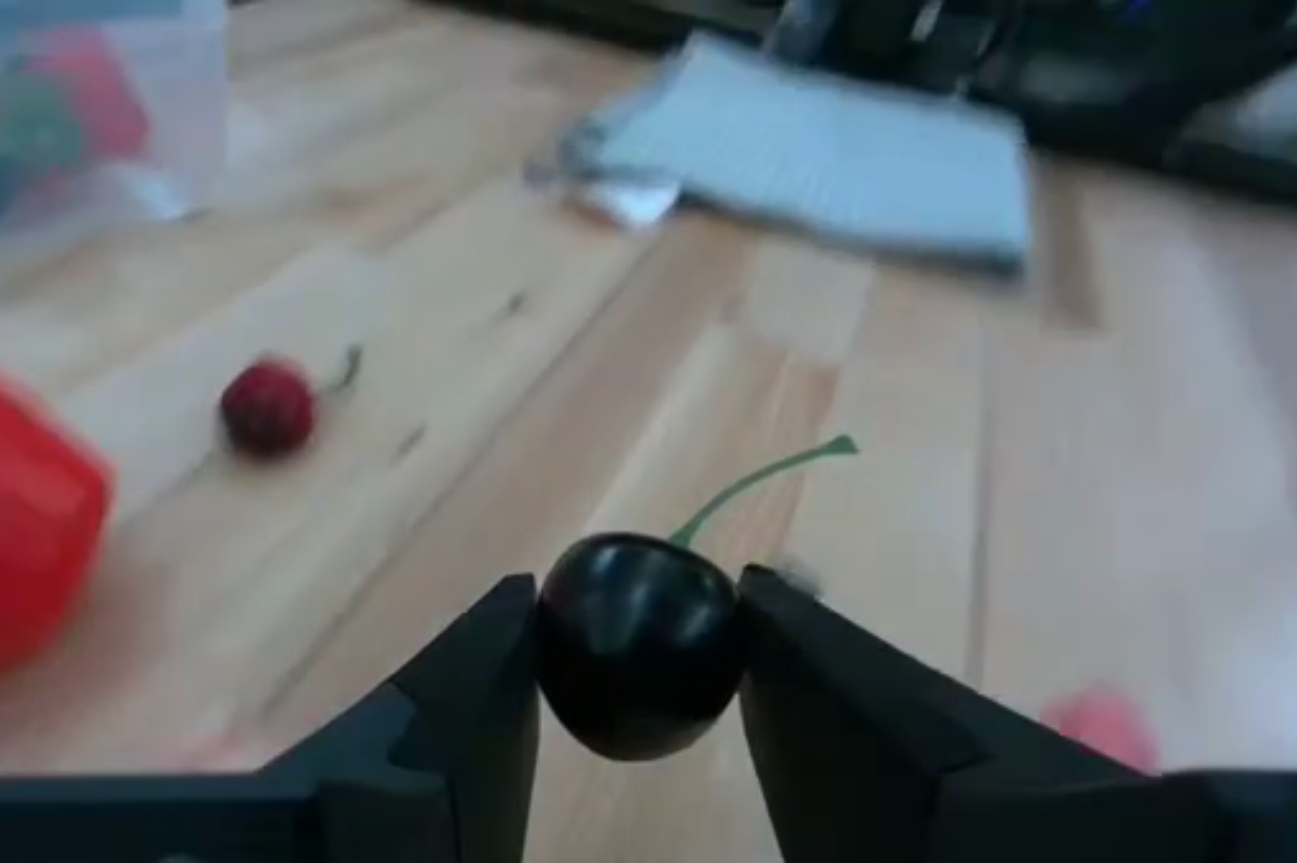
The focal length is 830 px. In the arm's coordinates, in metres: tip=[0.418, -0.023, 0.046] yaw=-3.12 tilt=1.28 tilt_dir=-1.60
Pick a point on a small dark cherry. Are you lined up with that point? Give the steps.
Small dark cherry: pixel (631, 688)
Going straight down, the gripper lands at: (634, 612)
Offset right in the image ≈ -0.002 m
Offset up in the image ≈ -0.017 m
Image right, in the arm's axes = (cos(yaw), sin(yaw)) = (cos(-3.12), sin(-3.12)) = (-1.000, -0.022)
Image up, in the arm's axes = (-sin(yaw), cos(yaw)) = (0.022, -1.000)
Move = offset right × image right + offset up × image up = -0.002 × (-1.000, -0.022) + (-0.017) × (0.022, -1.000) = (0.002, 0.017) m
Goal = tip + move = (0.418, -0.023) + (0.002, 0.017) = (0.420, -0.006) m
Distance to move = √(0.002² + 0.017²) = 0.017 m
Lined up (within 0.02 m)? 0.017 < 0.02, so yes
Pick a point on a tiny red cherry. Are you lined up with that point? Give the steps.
Tiny red cherry: pixel (266, 407)
Going straight down, the gripper lands at: (634, 612)
Offset right in the image ≈ -0.073 m
Offset up in the image ≈ 0.088 m
Image right, in the arm's axes = (cos(yaw), sin(yaw)) = (cos(-3.12), sin(-3.12)) = (-1.000, -0.022)
Image up, in the arm's axes = (-sin(yaw), cos(yaw)) = (0.022, -1.000)
Move = offset right × image right + offset up × image up = -0.073 × (-1.000, -0.022) + 0.088 × (0.022, -1.000) = (0.075, -0.086) m
Goal = tip + move = (0.418, -0.023) + (0.075, -0.086) = (0.493, -0.109) m
Distance to move = √(0.075² + (-0.086)²) = 0.114 m
Lined up (within 0.02 m)? 0.114 ≥ 0.02, so no
